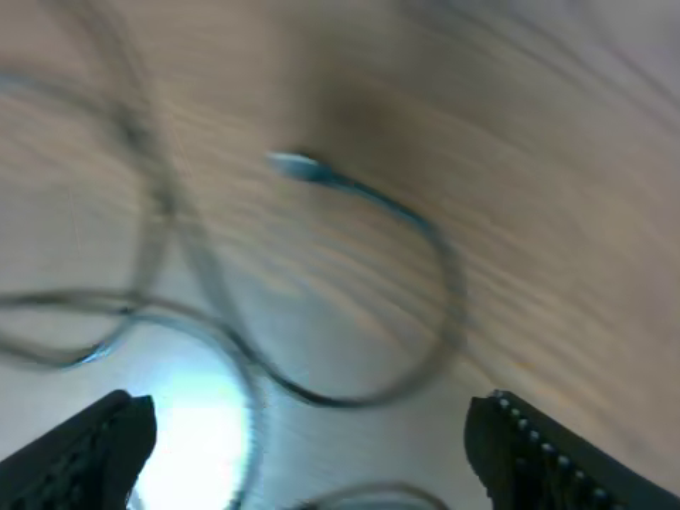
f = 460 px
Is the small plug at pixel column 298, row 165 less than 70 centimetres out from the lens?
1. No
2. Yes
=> 2
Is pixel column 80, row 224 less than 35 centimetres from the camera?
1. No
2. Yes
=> 2
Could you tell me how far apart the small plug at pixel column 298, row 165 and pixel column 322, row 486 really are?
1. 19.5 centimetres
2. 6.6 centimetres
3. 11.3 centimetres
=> 1
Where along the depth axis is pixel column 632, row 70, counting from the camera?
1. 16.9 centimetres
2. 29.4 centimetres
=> 2
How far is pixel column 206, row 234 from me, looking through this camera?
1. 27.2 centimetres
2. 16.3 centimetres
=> 1
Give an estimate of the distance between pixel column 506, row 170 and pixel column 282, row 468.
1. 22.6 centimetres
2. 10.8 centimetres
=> 1
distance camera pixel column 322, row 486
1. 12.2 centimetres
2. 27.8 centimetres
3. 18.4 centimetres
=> 2
